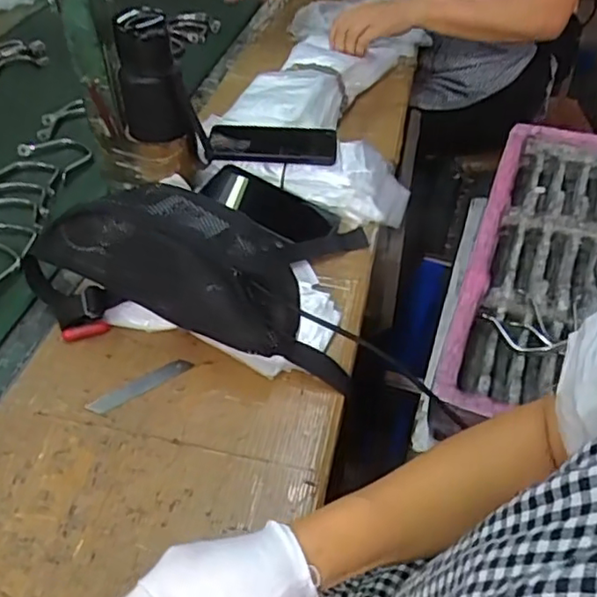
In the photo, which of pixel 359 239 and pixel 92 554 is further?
pixel 359 239

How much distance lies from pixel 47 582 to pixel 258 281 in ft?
0.978

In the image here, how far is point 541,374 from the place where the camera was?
0.739 m

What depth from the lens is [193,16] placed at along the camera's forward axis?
1.259 m

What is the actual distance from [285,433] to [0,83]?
899mm

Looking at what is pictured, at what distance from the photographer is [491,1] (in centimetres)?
98.6

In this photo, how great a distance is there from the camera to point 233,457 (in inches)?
20.72

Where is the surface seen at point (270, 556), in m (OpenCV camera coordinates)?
(-0.017, 0.152, 0.361)

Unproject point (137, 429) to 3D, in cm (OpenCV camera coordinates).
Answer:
(-14.5, 11.8, 54.5)

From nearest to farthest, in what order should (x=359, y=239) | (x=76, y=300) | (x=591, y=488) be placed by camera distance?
1. (x=591, y=488)
2. (x=76, y=300)
3. (x=359, y=239)

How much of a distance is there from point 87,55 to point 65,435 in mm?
409

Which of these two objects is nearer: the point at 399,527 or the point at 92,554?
the point at 399,527

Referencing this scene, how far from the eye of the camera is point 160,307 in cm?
59.5

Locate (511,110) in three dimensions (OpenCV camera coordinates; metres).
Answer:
(0.437, -0.387, 1.283)

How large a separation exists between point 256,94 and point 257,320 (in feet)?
1.554

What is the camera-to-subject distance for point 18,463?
520mm

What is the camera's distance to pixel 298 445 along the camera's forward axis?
536 millimetres

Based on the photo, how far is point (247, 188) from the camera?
79.1cm

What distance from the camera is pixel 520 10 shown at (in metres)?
0.999

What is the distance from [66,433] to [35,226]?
320 millimetres

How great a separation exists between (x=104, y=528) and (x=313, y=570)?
0.199 m

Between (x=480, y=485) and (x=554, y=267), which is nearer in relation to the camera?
(x=480, y=485)

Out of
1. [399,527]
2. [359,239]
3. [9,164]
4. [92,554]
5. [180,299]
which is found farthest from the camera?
[9,164]
